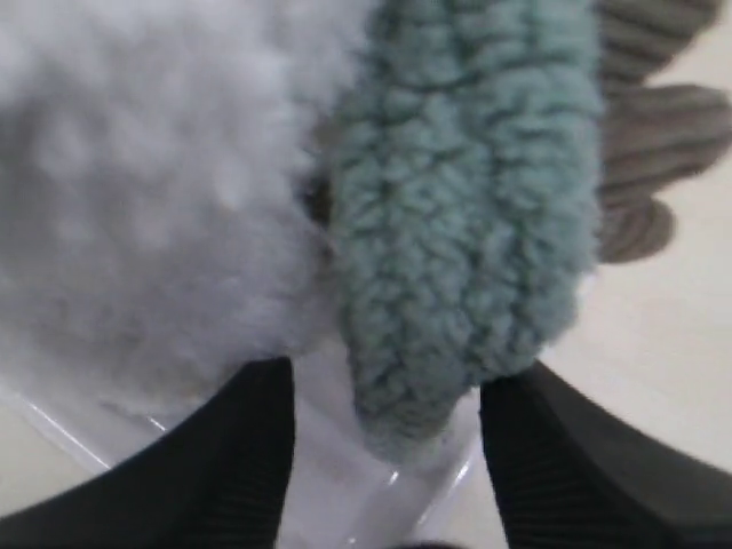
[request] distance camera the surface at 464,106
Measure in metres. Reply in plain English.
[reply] The camera sees the surface at 464,106 at a depth of 0.077 metres.
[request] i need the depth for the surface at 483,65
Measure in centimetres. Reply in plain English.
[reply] The surface at 483,65 has a depth from the camera of 7.5 centimetres.
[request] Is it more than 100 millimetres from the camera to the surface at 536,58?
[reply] no
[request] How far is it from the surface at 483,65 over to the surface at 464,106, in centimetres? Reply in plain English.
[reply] Taking depth into account, the surface at 483,65 and the surface at 464,106 are 0.6 centimetres apart.
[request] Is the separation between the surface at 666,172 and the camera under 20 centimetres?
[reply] yes
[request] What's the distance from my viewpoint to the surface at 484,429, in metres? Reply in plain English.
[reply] The range from the camera to the surface at 484,429 is 0.103 metres.
